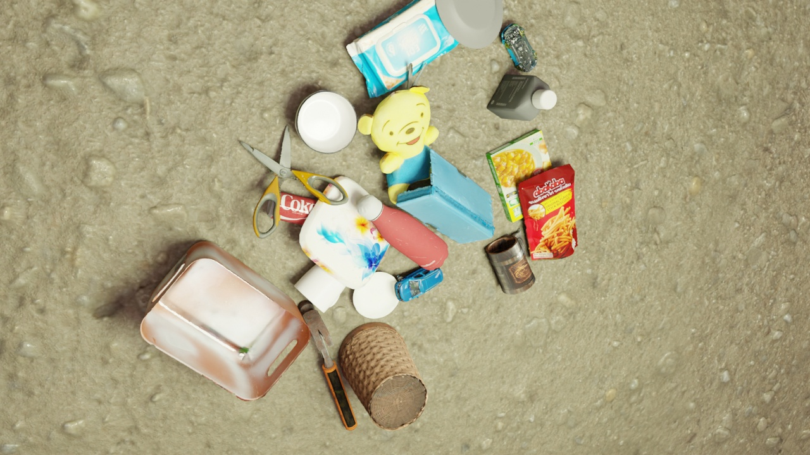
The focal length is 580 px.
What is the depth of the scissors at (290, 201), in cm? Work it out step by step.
Opposite edges: (253, 229), (347, 192)
Actual size across the line of sight ≈ 18.7 cm
Size in the image = √((347 − 253)² + (229 − 192)²) = 101 px
Distance = focal length × actual size / size in the image = 580 × 18.7 / 101 = 107.4 cm
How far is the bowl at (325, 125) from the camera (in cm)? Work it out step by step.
Opposite edges: (325, 90), (325, 153)
Actual size across the line of sight ≈ 11.7 cm
Size in the image = 153 − 90 = 63 px
Distance = focal length × actual size / size in the image = 580 × 11.7 / 63 = 107.7 cm
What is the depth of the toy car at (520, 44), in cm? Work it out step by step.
Opposite edges: (507, 25), (531, 70)
Actual size across the line of sight ≈ 10.5 cm
Size in the image = √((531 − 507)² + (70 − 25)²) = 51 px
Distance = focal length × actual size / size in the image = 580 × 10.5 / 51 = 119.4 cm
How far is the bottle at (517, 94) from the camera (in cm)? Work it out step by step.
Opposite edges: (491, 96), (556, 100)
Actual size across the line of sight ≈ 12.9 cm
Size in the image = √((556 − 491)² + (100 − 96)²) = 65 px
Distance = focal length × actual size / size in the image = 580 × 12.9 / 65 = 115.1 cm
